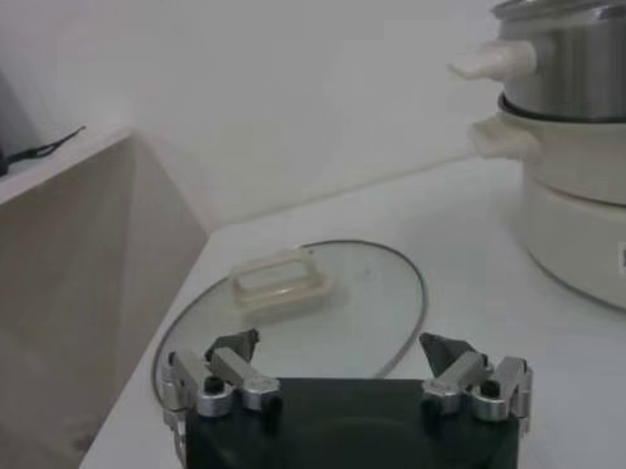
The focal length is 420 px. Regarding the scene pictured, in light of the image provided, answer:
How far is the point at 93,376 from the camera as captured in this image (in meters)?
0.897

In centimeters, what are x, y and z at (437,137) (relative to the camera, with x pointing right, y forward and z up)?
(19.4, 64.4, 15.1)

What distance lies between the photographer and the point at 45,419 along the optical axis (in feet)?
3.169

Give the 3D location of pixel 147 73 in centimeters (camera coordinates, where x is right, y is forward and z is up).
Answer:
(-24.5, 62.3, 23.8)

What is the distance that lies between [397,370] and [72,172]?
622mm

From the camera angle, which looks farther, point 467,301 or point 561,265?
point 467,301

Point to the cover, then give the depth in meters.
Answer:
[335,300], 0.423 meters

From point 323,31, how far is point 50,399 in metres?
0.947

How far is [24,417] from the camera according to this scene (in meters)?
0.963

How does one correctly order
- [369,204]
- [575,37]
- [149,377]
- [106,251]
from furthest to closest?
1. [106,251]
2. [369,204]
3. [149,377]
4. [575,37]

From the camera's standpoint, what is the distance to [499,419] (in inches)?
5.56

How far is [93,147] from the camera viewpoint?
56.2 centimetres

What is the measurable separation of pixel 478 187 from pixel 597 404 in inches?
13.49

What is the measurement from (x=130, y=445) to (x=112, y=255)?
0.488m

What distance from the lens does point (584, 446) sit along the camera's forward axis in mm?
231

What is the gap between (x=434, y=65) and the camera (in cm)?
59.9

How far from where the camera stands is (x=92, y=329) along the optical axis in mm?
838

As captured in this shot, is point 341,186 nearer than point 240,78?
No
